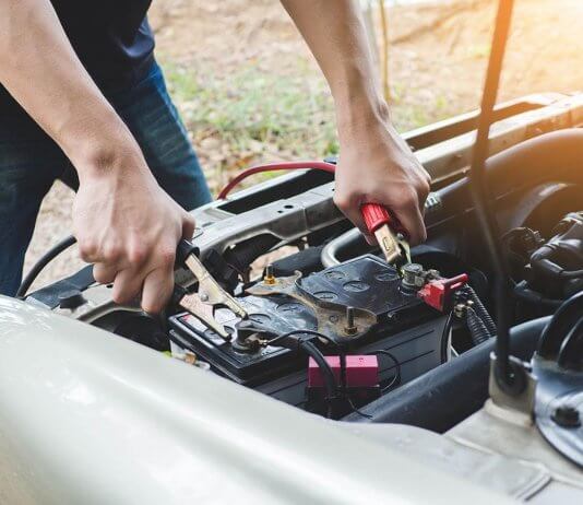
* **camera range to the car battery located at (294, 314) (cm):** 112.1
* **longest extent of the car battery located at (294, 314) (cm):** 25.0
